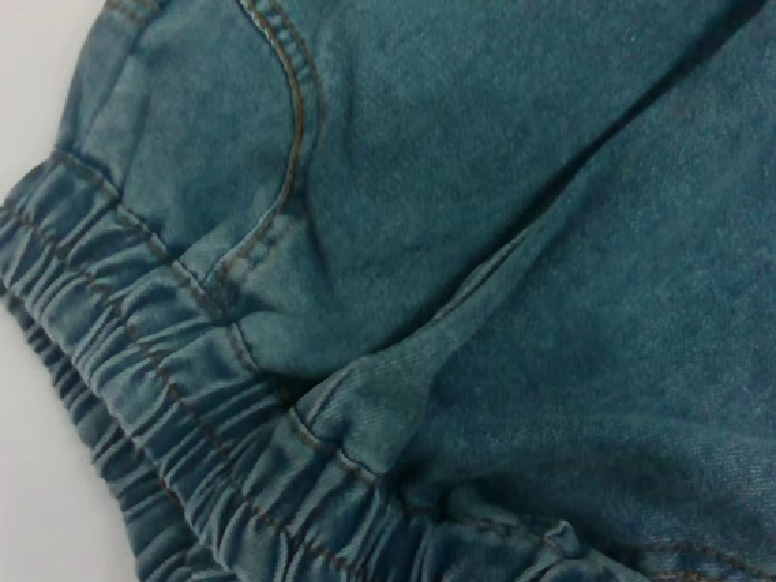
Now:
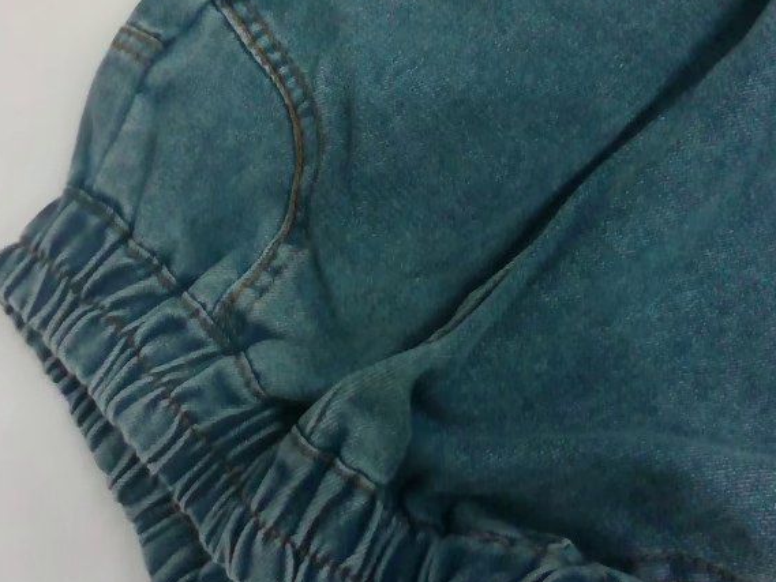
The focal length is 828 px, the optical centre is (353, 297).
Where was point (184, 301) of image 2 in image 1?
[175, 270]
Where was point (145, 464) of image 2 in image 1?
[130, 437]
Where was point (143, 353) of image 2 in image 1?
[131, 323]
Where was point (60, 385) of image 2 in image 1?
[43, 355]
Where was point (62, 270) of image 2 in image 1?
[47, 235]
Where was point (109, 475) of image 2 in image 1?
[93, 449]
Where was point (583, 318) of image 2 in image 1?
[590, 295]
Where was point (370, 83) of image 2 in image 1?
[373, 50]
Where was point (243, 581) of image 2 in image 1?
[232, 566]
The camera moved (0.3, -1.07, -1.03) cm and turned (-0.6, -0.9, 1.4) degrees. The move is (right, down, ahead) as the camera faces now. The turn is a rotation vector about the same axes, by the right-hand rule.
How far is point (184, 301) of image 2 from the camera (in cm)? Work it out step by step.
Match in image 1: (175, 270)
Lens distortion: small
Without the rotation = (175, 270) rotated by (0.6, 0.9, -1.4) degrees = (188, 266)
Parallax in y = 266 - 301 = -35 px
Pixels from centre = 266 - 297 = -31 px
Depth = (focal length * move down - pixels from centre * move ahead) / parallax = (828 * (-1.07) - (-31) * (-1.03)) / (-35) = (-885.96 - 31.93) / (-35) = -917.89 / (-35) = 26.2 cm
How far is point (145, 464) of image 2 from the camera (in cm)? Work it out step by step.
Match in image 1: (130, 437)
Lens distortion: small
Without the rotation = (130, 437) rotated by (0.6, 0.9, -1.4) degrees = (148, 433)
Parallax in y = 433 - 464 = -31 px
Pixels from centre = 433 - 297 = 136 px
Depth = (focal length * move down - pixels from centre * move ahead) / parallax = (828 * (-1.07) - 136 * (-1.03)) / (-31) = (-885.96 - (-140.08)) / (-31) = -745.88 / (-31) = 24.1 cm
